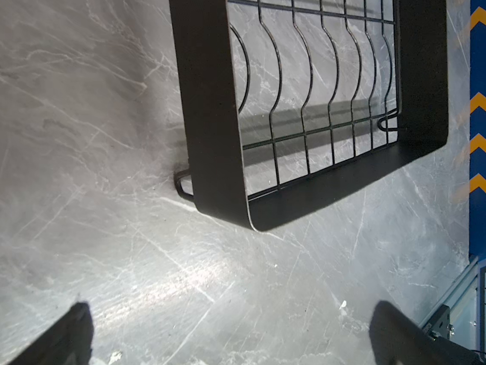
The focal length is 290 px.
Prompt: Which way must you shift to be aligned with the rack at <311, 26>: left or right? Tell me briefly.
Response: For the rack at <311, 26>, it's right.

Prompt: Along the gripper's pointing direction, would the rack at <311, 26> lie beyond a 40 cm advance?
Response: Nope

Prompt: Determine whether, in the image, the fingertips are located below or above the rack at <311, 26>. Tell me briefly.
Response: In the image, the fingertips are below the rack at <311, 26>.

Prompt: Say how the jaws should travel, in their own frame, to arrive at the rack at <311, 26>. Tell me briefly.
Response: Move 7.0 cm right, 6.8 cm up and 22.3 cm forward.

